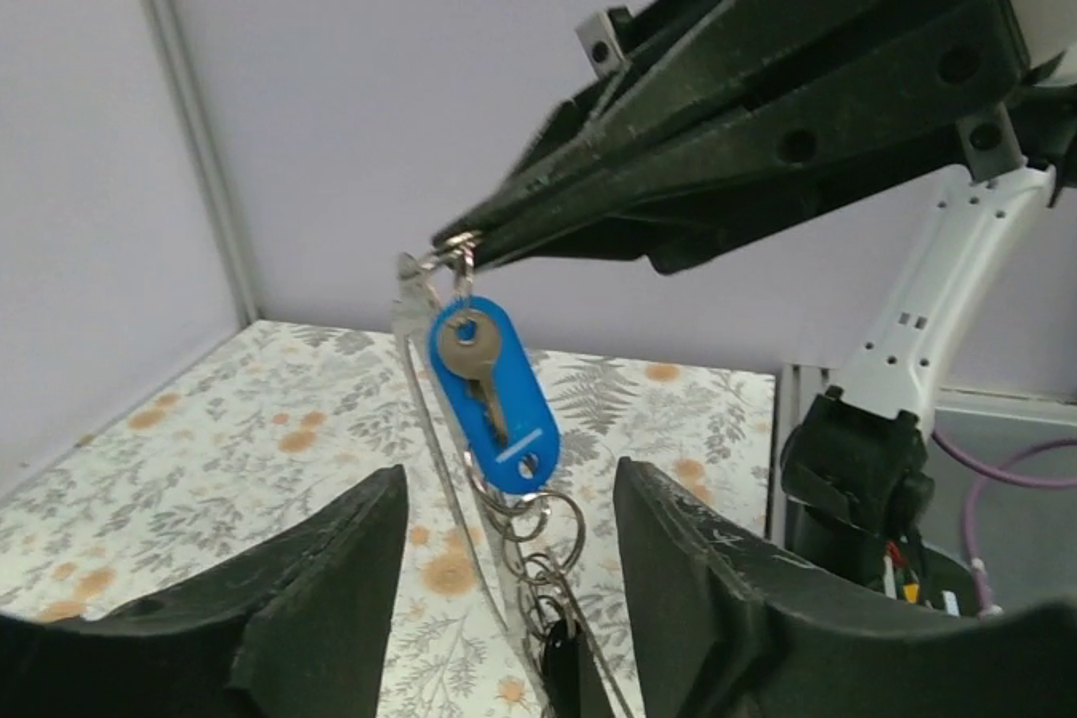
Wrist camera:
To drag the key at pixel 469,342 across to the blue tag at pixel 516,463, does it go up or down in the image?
Down
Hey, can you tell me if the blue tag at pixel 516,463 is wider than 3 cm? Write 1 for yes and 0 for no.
0
